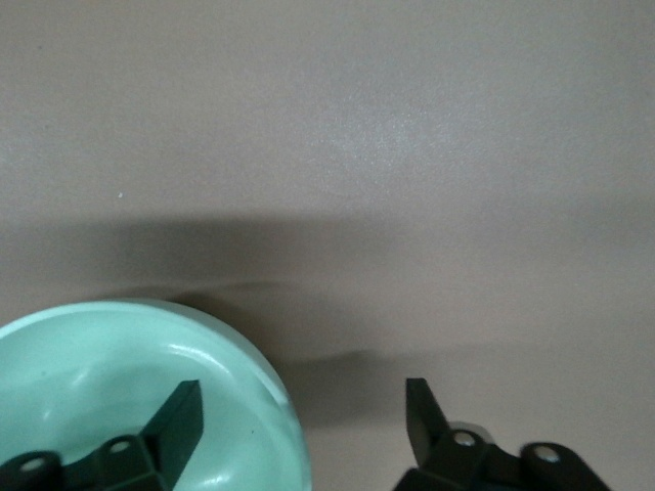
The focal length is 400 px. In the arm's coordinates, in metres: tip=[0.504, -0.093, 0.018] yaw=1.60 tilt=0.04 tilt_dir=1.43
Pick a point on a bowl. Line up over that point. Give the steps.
Bowl: pixel (91, 389)
Spot straight below the gripper: (304, 368)
Error right in the picture ≈ -0.096 m
Error up in the picture ≈ -0.004 m
Picture right, in the arm's axes = (cos(yaw), sin(yaw)) = (cos(1.60), sin(1.60)) = (-0.029, 1.000)
Picture up, in the arm's axes = (-sin(yaw), cos(yaw)) = (-1.000, -0.029)
Move = error right * picture right + error up * picture up = -0.096 * (-0.029, 1.000) + (-0.004) * (-1.000, -0.029) = (0.007, -0.096) m
Target = tip + move = (0.504, -0.093) + (0.007, -0.096) = (0.511, -0.189) m
Length of the move = sqrt(0.007^2 + (-0.096)^2) = 0.096 m
Lined up before moving (within 0.02 m)? 0.096 >= 0.02, so no
